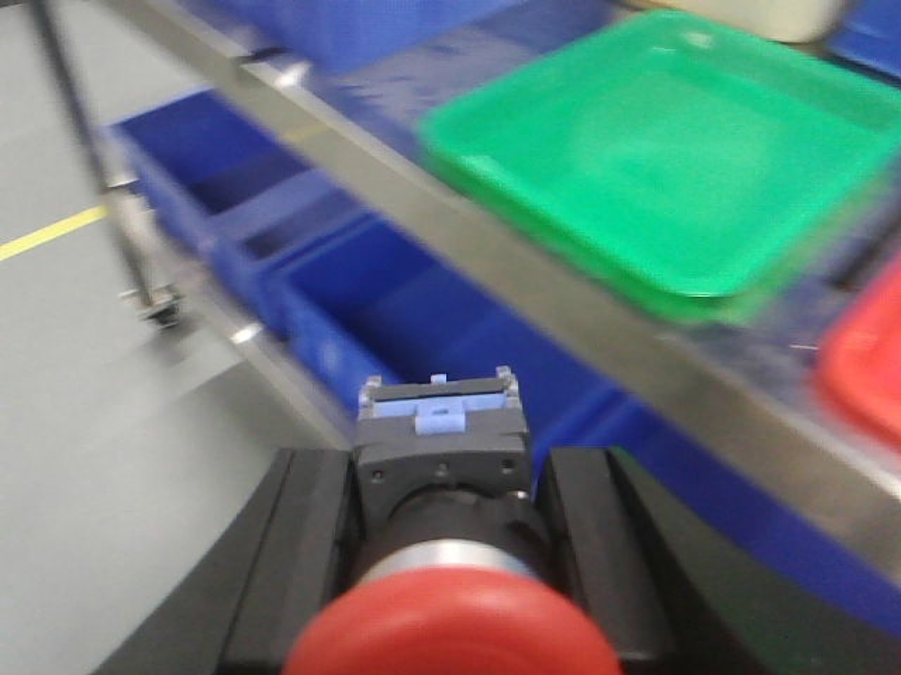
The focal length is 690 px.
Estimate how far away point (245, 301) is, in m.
1.063
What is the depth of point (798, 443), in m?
0.343
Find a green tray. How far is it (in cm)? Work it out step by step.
Pixel: (680, 153)
Edge pixels: (551, 56), (825, 237)
Span in pixels = √((825 - 551)² + (237 - 56)²) = 328 px
Actual span ≈ 25.5 cm
Depth = focal length · actual span / span in pixels = 690 · 25.5 / 328 = 53.6 cm
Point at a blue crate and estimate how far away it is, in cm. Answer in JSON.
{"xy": [214, 176], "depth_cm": 131.9}
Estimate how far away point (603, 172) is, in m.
0.509
